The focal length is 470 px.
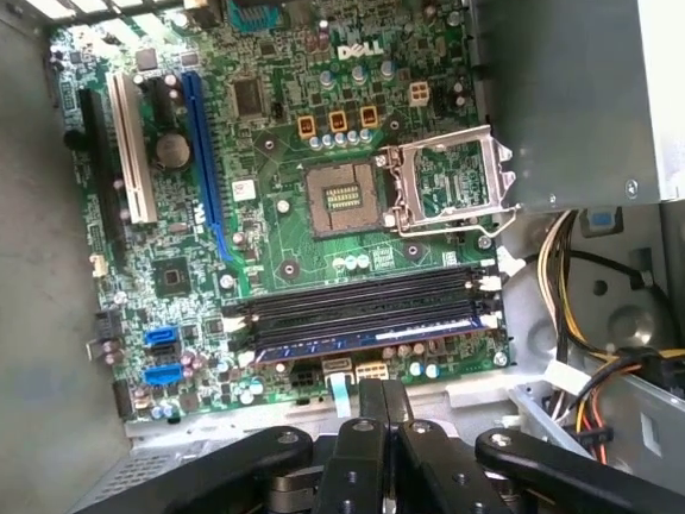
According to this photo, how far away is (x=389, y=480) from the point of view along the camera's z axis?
11.7 centimetres

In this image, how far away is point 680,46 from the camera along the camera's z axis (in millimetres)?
135

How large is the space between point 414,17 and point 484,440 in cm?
24.6

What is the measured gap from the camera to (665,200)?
13.8 centimetres

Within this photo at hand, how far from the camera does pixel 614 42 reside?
14.9 centimetres

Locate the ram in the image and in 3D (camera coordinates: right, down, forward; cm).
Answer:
(371, 338), at (1.7, 4.6, 26.7)

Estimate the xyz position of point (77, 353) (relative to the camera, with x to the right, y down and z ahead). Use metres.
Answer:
(-0.149, 0.055, 0.264)

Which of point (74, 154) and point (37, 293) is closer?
point (37, 293)

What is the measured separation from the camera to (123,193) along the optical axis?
10.98 inches

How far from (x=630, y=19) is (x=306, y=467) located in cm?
15.6

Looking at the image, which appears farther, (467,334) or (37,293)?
(467,334)

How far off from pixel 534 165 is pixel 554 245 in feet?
0.219

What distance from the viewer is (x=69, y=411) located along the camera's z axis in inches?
9.83

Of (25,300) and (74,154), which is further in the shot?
(74,154)

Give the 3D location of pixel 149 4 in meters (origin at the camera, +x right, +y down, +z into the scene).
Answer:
(-0.112, -0.147, 0.274)

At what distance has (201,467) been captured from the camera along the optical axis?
0.098 metres

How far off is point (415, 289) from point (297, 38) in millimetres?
163

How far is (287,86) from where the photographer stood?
0.913 feet

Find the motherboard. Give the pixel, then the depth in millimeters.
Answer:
(277, 154), 281 millimeters
